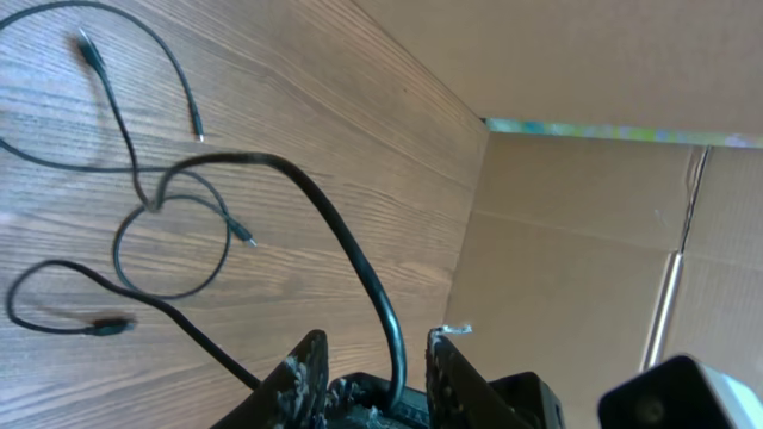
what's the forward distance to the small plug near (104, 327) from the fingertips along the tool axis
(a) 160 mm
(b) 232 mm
b

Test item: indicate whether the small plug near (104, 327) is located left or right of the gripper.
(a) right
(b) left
b

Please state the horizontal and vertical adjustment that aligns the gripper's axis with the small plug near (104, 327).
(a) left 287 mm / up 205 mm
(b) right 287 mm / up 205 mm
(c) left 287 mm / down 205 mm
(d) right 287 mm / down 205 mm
c

